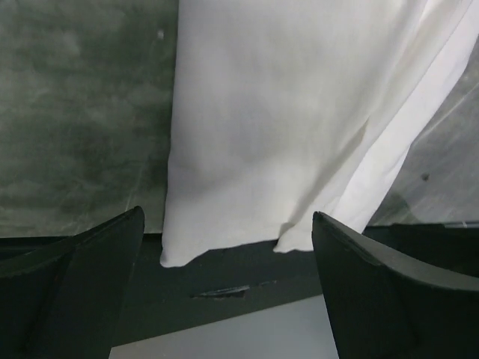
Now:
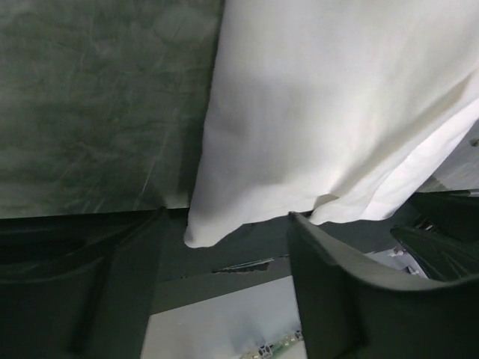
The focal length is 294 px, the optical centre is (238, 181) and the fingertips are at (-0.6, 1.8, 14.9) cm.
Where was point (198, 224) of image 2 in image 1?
[169, 246]
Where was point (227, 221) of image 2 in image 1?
[196, 241]
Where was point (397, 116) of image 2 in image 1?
[326, 153]
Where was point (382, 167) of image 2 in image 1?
[324, 195]
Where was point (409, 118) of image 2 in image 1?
[335, 155]
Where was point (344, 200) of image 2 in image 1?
[300, 226]
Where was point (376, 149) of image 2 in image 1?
[317, 181]
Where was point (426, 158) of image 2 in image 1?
[369, 189]
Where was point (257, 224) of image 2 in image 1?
[226, 251]
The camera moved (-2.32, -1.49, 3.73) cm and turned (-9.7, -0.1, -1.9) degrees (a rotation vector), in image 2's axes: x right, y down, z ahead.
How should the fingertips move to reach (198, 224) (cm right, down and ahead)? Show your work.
Same point in image 1: (169, 246)
Lens distortion: small
Without the rotation = (169, 246) rotated by (9.7, 0.1, 1.9) degrees = (170, 193)
Disparity in y = 193 - 224 = -31 px
Pixels from centre = 193 - 181 = 12 px
Depth = (focal length * move down - pixels from centre * move ahead) / disparity = (294 * (-1.49) - 12 * 3.73) / (-31) = (-438.06 - 44.76) / (-31) = -482.82 / (-31) = 15.6 cm
Right of the camera = (x - centre x) * depth / focal length = (198 - 238) * 15.6 / 294 = -2.1 cm
Down from the camera = (y - centre y) * depth / focal length = (224 - 181) * 15.6 / 294 = 2.3 cm
From the fingertips = (right, down, depth) - fingertips = (-2.1, 2.3, 15.6) - (-0.6, 1.8, 14.9) = (-1.5, 0.5, 0.7) cm
Between the fingers? yes
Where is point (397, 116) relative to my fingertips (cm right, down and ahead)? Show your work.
Same point in image 1: (326, 153)
Lens distortion: small
Without the rotation = (326, 153) rotated by (9.7, 0.1, 1.9) degrees = (331, 105)
Disparity in x = 331 - 397 = -66 px
Pixels from centre = 331 - 238 = 93 px
Depth = (focal length * move right - pixels from centre * move ahead) / disparity = (294 * (-2.32) - 93 * 3.73) / (-66) = (-682.08 - 346.89) / (-66) = -1028.97 / (-66) = 15.6 cm
Right of the camera: about 8.6 cm
Down from the camera: about -3.5 cm
From the fingertips = (right, down, depth) - fingertips = (8.6, -3.5, 15.6) - (-0.6, 1.8, 14.9) = (9.2, -5.3, 0.7) cm
Between the fingers? no
